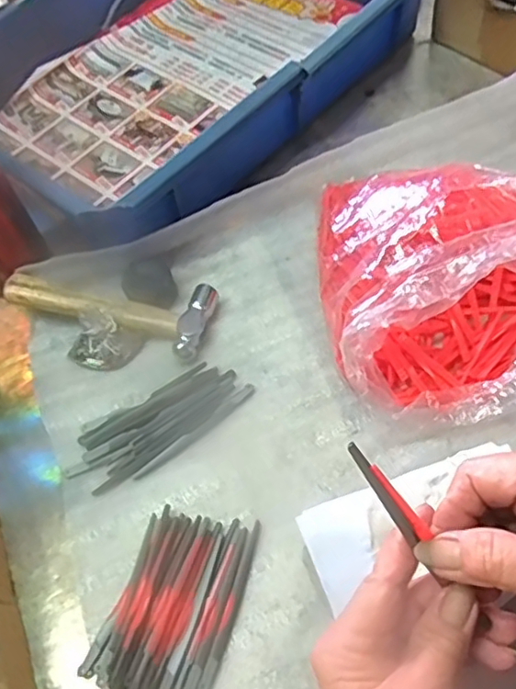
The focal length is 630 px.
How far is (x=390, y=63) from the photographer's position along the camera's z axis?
652 mm

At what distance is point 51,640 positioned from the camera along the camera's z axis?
37.4cm

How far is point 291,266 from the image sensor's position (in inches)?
20.36

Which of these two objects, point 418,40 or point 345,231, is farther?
point 418,40

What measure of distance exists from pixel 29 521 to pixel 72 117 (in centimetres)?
40.7

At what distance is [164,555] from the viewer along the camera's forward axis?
0.385 meters

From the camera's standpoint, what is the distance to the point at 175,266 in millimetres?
510

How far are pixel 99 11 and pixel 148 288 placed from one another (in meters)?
0.360

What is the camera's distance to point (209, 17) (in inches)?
28.27

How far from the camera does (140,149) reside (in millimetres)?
609

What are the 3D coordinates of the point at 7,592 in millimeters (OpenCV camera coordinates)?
(-153, 153, 384)

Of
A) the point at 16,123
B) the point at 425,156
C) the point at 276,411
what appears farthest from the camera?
the point at 16,123

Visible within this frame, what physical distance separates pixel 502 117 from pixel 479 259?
26.9 cm

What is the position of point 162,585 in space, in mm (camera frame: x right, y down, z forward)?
(-57, 146, 371)

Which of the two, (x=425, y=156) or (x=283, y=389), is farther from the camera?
(x=425, y=156)

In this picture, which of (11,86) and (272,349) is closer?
(272,349)

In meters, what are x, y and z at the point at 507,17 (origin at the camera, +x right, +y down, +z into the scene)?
(0.224, -0.289, 0.582)

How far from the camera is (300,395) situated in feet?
1.467

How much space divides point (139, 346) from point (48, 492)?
125mm

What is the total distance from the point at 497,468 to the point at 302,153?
16.45 inches

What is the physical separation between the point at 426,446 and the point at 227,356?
0.518 ft

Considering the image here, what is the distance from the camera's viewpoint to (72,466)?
0.434m

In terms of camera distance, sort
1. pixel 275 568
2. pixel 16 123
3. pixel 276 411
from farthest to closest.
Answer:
pixel 16 123 > pixel 276 411 > pixel 275 568
